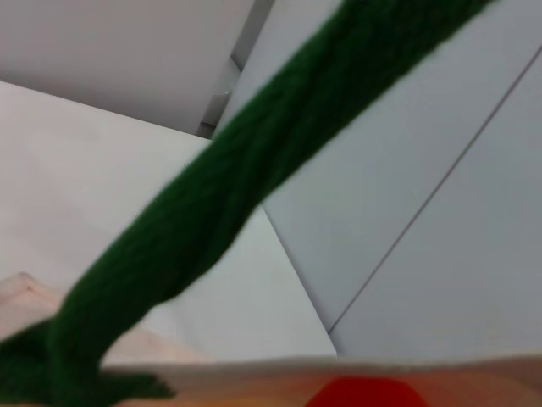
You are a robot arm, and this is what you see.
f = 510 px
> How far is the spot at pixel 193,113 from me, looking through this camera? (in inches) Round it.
~29 inches.
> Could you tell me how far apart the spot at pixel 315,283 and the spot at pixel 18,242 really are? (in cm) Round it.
~27 centimeters.
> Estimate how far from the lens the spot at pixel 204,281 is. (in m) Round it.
~0.46 meters.
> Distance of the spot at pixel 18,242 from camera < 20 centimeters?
Nope.
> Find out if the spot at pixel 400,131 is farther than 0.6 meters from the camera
Nope.
